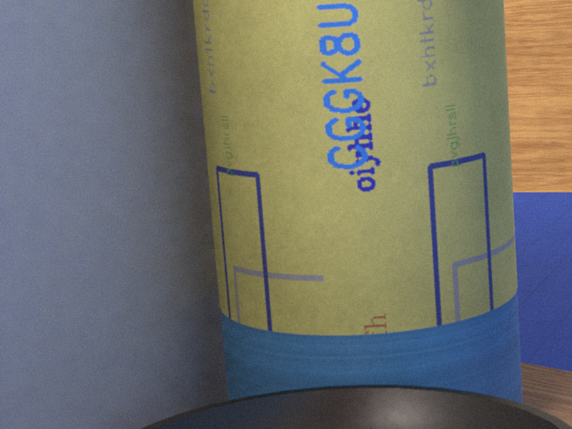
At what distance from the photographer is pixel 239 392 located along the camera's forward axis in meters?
0.448

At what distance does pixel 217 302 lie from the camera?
48.2 centimetres

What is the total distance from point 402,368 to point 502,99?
8.0cm

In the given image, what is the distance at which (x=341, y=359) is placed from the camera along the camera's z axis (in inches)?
16.62

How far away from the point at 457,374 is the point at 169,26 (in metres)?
0.129

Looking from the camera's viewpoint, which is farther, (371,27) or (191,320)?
(191,320)

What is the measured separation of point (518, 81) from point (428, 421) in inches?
48.89

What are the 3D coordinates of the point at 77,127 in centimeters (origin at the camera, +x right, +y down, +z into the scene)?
(-5.3, -2.2, 39.7)

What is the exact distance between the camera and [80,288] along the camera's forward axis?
0.398 meters

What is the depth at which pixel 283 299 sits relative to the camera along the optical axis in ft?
1.395

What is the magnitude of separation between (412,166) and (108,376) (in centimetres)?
9.8

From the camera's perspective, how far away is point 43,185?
380 mm

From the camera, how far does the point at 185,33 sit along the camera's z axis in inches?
18.11

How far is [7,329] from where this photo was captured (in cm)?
36.4

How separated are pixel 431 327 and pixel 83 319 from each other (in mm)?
94

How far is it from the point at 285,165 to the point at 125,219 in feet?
0.152

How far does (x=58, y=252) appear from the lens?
1.269 ft

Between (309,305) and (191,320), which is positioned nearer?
(309,305)

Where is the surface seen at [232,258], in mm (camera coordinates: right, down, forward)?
(-15, 12, 438)

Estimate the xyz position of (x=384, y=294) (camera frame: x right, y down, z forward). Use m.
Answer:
(0.026, 0.022, 0.417)
